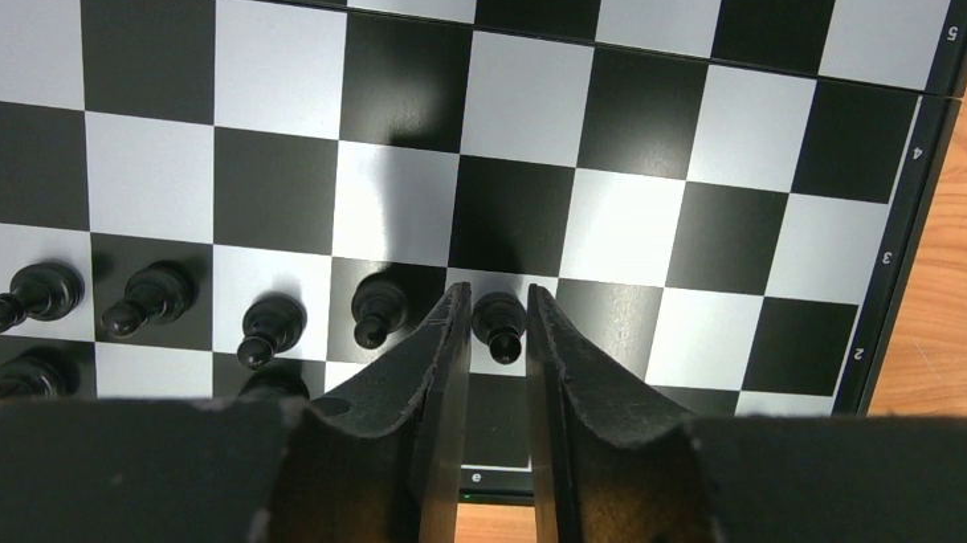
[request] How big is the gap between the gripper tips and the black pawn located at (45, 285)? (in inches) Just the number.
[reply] 4.6
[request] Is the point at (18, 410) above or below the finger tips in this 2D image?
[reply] Below.
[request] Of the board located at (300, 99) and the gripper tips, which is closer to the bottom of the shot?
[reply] The gripper tips.
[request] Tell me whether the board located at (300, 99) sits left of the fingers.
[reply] Yes.
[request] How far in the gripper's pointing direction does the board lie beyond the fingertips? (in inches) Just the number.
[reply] 1.5
